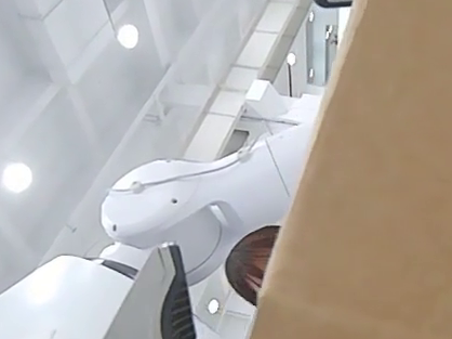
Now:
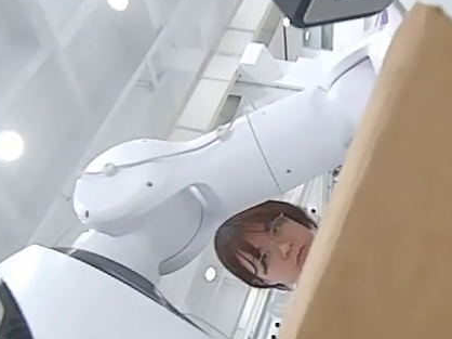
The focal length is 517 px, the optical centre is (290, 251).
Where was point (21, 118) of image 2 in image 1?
[30, 151]
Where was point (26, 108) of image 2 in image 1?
[35, 142]
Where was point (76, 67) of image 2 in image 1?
[85, 101]
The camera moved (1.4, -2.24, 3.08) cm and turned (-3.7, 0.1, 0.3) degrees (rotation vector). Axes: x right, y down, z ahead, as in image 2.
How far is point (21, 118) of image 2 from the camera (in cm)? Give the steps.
Match in image 1: (30, 151)
Lens distortion: small
Without the rotation = (30, 151) rotated by (3.7, -0.1, -0.3) degrees = (24, 117)
Disparity in x = 24 − 21 = 3 px, too small to triangulate
Depth by eye ≈ 442.2 cm
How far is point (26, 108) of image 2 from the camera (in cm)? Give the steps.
Match in image 1: (35, 142)
Lens distortion: small
Without the rotation = (35, 142) rotated by (3.7, -0.1, -0.3) degrees = (29, 108)
Disparity in x = 29 − 26 = 3 px, too small to triangulate
Depth by eye ≈ 445.3 cm
